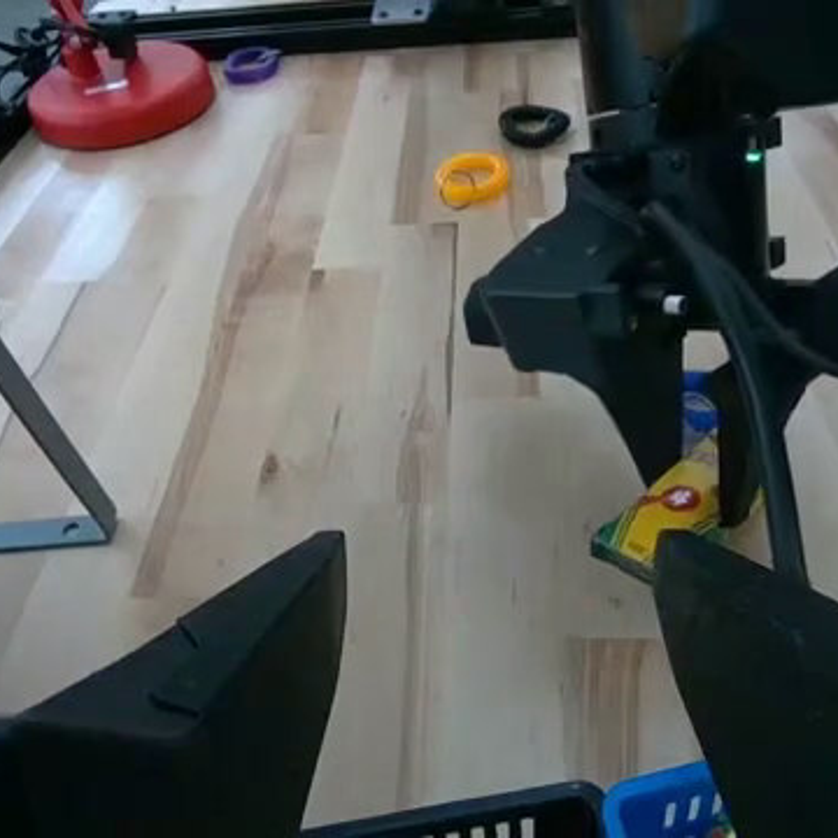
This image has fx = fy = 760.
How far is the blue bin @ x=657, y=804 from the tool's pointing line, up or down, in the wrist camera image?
down 10.3 cm
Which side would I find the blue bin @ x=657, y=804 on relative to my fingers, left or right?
right
